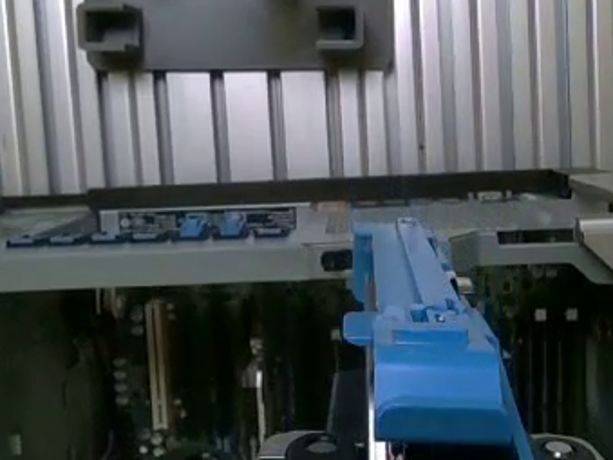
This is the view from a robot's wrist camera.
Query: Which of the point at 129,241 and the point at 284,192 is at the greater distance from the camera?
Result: point at 284,192
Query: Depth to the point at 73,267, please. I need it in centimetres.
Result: 33.3
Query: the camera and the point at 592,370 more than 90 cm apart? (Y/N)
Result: N
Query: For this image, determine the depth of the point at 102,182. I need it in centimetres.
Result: 49.7
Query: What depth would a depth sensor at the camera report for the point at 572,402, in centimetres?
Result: 48.8
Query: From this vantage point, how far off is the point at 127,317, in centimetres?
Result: 49.3
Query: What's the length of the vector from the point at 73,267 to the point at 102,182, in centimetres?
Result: 17.5
